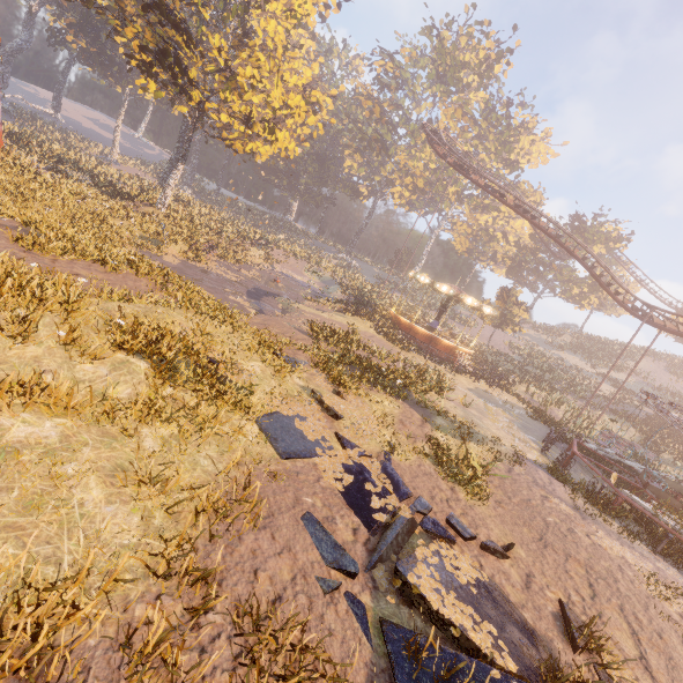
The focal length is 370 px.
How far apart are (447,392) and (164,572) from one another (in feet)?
49.1

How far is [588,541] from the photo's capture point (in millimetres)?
9153

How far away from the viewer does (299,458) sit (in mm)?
7287

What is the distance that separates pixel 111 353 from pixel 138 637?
4.93 meters

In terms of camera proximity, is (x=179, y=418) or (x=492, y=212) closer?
(x=179, y=418)

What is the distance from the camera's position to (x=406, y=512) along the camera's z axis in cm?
669

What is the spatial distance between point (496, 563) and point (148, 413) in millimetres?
7030

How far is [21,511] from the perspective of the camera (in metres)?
3.90

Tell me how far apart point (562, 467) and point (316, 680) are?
49.6 feet

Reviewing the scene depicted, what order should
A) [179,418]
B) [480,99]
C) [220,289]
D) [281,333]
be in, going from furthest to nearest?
[480,99] > [220,289] > [281,333] > [179,418]

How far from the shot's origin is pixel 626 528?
36.6 ft

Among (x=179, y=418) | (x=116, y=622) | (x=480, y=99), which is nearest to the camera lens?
(x=116, y=622)

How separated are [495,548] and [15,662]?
7.27 m

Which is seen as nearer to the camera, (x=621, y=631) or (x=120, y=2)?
(x=621, y=631)

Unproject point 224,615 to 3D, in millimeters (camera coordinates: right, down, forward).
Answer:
(-1246, 2923, 3885)

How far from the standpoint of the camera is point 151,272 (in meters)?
12.8

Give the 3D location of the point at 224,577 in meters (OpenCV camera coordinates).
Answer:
(-1.37, 2.77, 4.28)

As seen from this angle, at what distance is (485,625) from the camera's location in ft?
16.9

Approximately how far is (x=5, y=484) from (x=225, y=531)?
255 cm

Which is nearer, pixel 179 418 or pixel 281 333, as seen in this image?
pixel 179 418

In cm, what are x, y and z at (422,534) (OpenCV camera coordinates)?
(150, 359, 684)

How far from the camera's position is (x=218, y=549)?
4583 mm

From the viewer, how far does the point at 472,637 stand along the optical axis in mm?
4782
